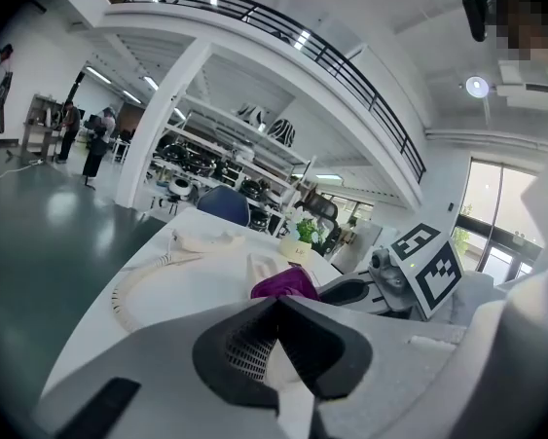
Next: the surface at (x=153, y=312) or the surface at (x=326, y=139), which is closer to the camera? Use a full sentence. Checking the surface at (x=153, y=312) against the surface at (x=326, y=139), the one with less depth is the surface at (x=153, y=312).
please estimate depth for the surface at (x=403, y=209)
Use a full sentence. The distance between the lens and the surface at (x=403, y=209) is 3.14 m.
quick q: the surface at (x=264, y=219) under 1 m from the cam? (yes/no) No
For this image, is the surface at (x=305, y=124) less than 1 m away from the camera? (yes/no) No
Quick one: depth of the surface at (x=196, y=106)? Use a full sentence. The surface at (x=196, y=106) appears at a camera distance of 1.63 m.
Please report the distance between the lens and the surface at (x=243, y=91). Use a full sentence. From the viewpoint of this photo, the surface at (x=243, y=91) is 2.36 m away.
